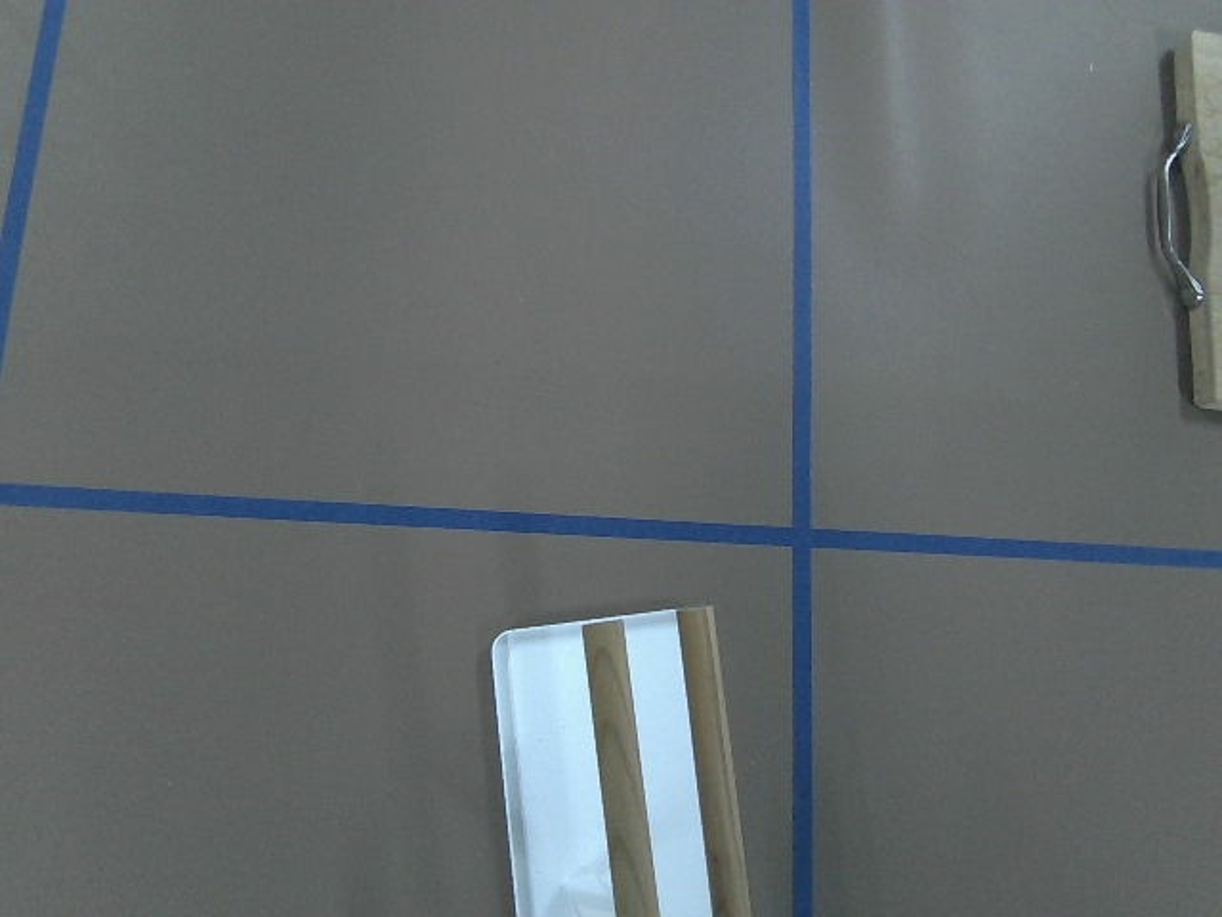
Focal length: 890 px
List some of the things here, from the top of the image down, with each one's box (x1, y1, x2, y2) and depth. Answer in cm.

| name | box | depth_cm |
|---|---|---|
| wooden board with handle | [1174, 32, 1222, 409] | 54.0 |
| white tray with wood strips | [493, 609, 733, 917] | 30.0 |

